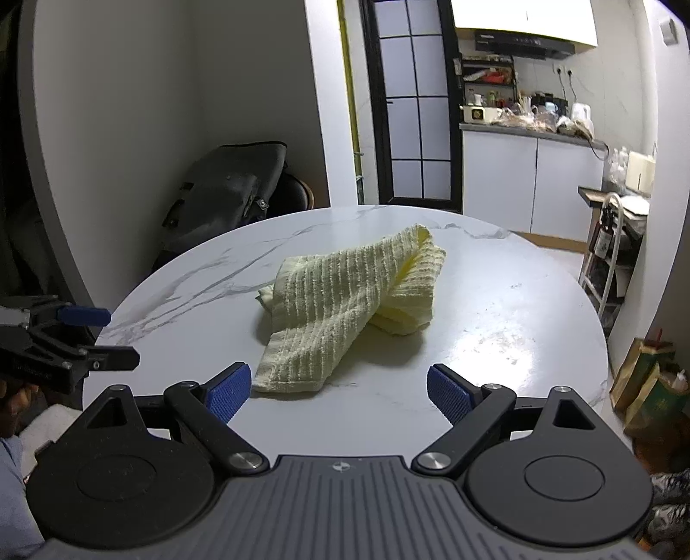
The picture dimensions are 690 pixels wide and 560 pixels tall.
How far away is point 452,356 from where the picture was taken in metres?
0.234

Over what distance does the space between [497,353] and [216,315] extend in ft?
0.875

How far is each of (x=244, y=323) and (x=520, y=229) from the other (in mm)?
2079

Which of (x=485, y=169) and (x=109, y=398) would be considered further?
(x=485, y=169)

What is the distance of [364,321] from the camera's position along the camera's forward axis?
9.10 inches

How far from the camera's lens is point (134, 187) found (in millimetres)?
784

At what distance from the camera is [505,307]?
0.278 metres

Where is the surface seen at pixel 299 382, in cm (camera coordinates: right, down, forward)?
(-2.9, 6.2, 21.4)

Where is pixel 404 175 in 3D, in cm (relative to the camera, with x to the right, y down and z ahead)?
(52.6, -98.4, 253.4)

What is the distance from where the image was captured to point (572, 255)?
67.76 inches

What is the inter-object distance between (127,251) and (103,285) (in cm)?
13.1

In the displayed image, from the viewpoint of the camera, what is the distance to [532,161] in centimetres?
159.9

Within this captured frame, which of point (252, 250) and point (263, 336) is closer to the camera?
point (263, 336)

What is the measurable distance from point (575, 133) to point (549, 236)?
730 millimetres

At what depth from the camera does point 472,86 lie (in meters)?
1.813

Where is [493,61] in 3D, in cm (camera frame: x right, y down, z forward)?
(107.8, -164.3, 163.9)

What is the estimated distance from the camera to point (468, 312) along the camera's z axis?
0.912ft

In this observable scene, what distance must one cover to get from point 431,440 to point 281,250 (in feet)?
1.078

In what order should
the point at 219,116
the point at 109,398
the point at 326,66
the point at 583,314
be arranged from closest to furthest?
1. the point at 109,398
2. the point at 583,314
3. the point at 326,66
4. the point at 219,116

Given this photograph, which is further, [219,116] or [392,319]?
[219,116]

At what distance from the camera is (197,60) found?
0.820 meters

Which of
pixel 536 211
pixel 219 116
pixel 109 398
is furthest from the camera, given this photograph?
pixel 536 211

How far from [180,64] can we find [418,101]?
1916 mm
